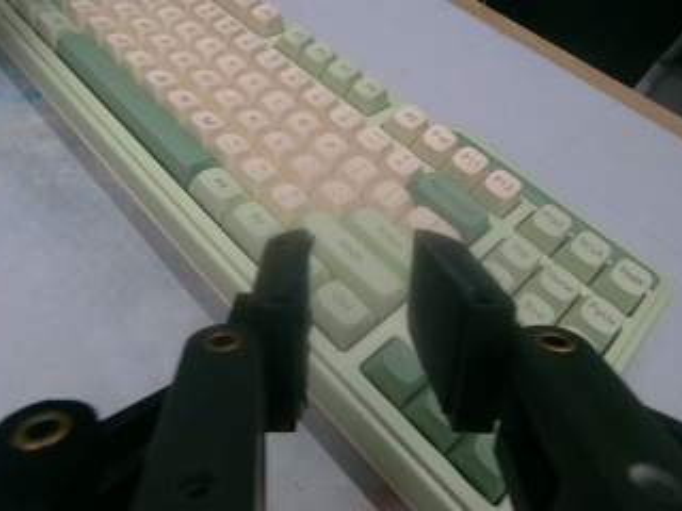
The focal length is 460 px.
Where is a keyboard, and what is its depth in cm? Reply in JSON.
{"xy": [256, 141], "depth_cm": 21.1}
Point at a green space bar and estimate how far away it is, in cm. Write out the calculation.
Pixel: (150, 122)
Opposite edges: (120, 118), (146, 93)
Size in the image = √((146 − 120)² + (118 − 93)²) = 36 px
Actual size ≈ 1.7 cm
Depth = focal length × actual size ÷ size in the image = 460 × 1.7 ÷ 36 = 21.7 cm
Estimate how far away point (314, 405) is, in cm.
16.7
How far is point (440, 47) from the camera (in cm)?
37.9
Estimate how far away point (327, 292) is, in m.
0.164
